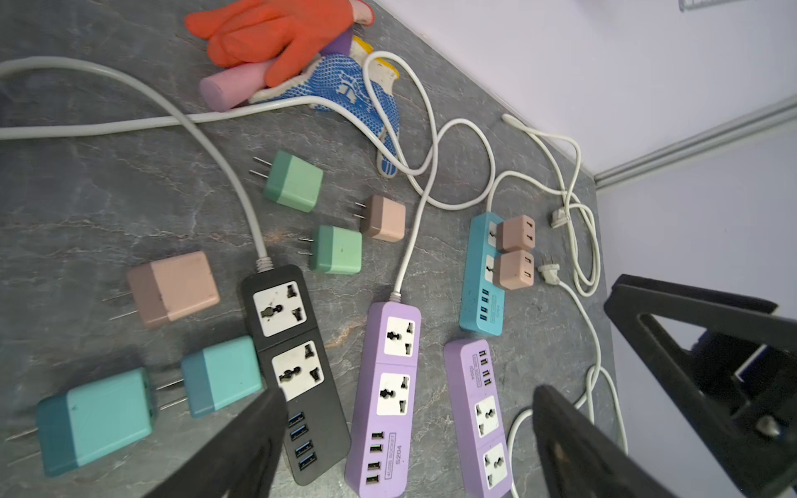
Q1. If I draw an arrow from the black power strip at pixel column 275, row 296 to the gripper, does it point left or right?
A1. Right

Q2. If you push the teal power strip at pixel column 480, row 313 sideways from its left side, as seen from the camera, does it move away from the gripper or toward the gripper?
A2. Away from the gripper

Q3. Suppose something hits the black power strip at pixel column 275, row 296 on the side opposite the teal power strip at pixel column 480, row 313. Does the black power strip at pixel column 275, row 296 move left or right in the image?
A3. Right

